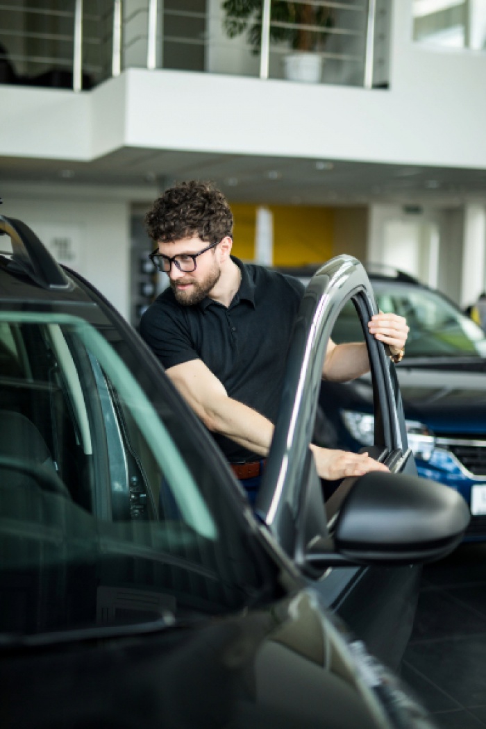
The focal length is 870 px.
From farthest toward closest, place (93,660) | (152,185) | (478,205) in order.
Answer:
(478,205) → (152,185) → (93,660)

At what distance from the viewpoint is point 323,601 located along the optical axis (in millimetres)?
1417

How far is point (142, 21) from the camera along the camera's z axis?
11070mm

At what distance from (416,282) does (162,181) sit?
26.3 feet

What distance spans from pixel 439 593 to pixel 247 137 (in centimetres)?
619

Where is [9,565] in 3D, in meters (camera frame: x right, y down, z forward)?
(-0.37, 0.32, 1.38)

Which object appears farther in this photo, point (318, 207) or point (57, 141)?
point (318, 207)

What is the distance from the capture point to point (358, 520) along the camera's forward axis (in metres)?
1.26

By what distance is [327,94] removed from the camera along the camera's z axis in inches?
362

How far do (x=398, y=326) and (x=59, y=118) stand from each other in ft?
28.9

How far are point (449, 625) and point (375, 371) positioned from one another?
186 cm

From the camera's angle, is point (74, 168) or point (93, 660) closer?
point (93, 660)

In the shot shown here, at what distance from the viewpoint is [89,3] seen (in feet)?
41.8

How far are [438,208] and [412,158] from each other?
339 inches

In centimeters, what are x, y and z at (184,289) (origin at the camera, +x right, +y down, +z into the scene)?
(-16, -20, 232)

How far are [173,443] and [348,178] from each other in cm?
1151

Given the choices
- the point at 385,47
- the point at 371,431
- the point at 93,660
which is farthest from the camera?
the point at 385,47

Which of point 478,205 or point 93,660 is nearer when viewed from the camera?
point 93,660

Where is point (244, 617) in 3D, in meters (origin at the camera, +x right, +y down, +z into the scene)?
(0.00, 0.33, 1.15)

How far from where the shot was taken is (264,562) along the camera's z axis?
1.23m

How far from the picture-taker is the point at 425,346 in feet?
17.3

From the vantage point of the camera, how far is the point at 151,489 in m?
1.64

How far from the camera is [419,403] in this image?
13.1 feet
